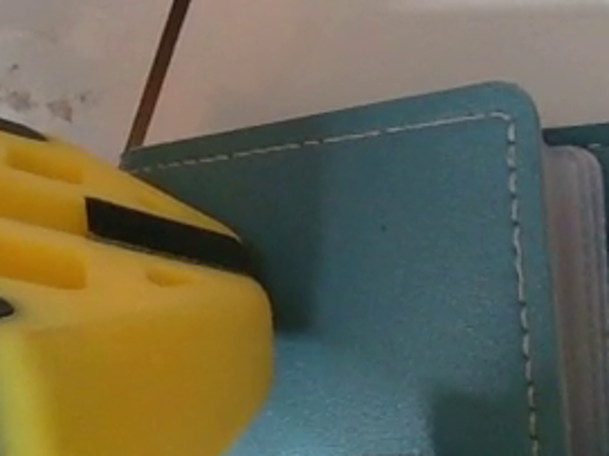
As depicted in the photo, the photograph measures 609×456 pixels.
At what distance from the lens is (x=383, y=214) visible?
0.105m

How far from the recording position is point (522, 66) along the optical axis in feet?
0.374

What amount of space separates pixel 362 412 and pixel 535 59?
1.96 inches

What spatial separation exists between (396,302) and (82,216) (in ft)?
0.129

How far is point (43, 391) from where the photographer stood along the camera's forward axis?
0.247 ft

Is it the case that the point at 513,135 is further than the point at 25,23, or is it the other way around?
the point at 25,23

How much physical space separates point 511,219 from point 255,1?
6.3cm

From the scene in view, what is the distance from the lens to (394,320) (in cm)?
10.6

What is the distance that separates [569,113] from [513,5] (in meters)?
0.016

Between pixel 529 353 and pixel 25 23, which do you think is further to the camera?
pixel 25 23

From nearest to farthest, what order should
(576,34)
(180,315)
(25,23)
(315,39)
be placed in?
(180,315)
(576,34)
(315,39)
(25,23)

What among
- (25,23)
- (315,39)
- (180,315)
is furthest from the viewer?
(25,23)

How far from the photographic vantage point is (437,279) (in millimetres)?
102

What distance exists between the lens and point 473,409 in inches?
3.93

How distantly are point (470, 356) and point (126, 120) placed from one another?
0.278 feet

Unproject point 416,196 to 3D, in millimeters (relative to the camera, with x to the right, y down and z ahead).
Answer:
(13, -4, 103)

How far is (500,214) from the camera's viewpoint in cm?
9.7

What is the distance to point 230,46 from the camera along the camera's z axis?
0.471ft

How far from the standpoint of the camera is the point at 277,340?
0.383ft

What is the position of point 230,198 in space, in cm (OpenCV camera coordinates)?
(-1.0, -0.4, 12.0)

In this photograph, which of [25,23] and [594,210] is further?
[25,23]

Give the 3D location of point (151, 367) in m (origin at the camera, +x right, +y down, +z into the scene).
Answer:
(-0.015, 0.014, 0.087)
